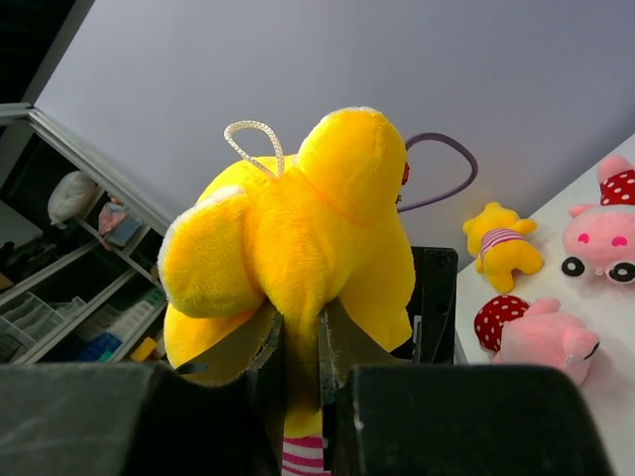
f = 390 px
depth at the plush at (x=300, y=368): 0.07 m.
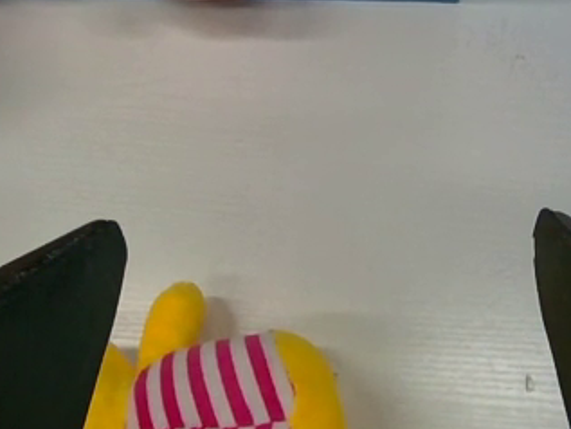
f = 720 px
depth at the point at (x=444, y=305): 0.35 m.
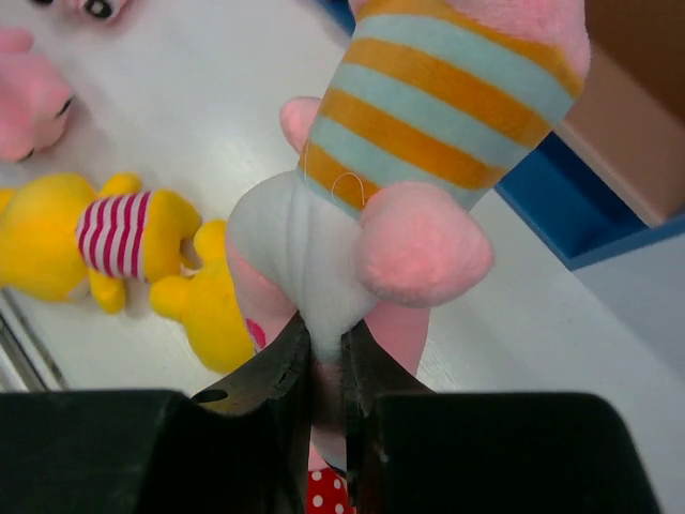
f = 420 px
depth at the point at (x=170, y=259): 0.38 m.
